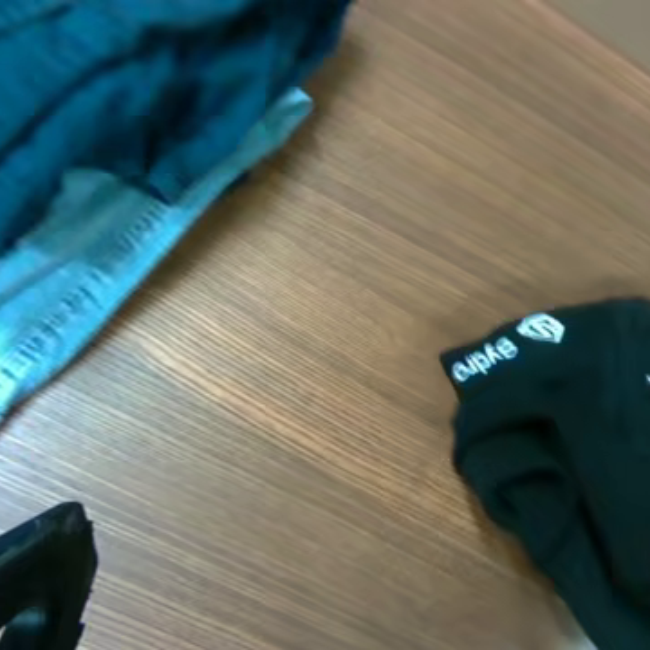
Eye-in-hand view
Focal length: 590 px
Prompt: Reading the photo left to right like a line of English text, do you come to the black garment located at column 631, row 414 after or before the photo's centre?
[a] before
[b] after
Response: [b] after

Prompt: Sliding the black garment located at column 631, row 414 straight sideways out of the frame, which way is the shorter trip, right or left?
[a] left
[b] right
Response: [b] right

